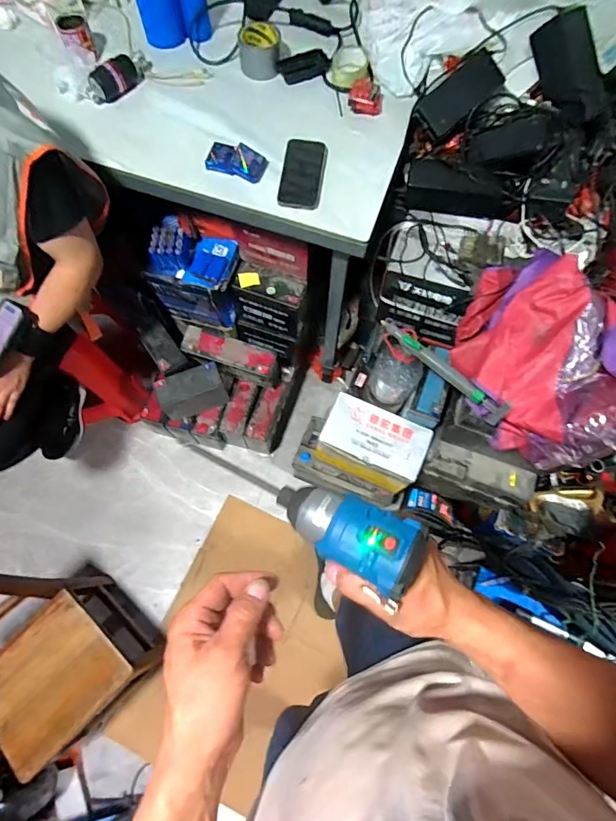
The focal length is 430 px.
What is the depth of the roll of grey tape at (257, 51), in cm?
93.1
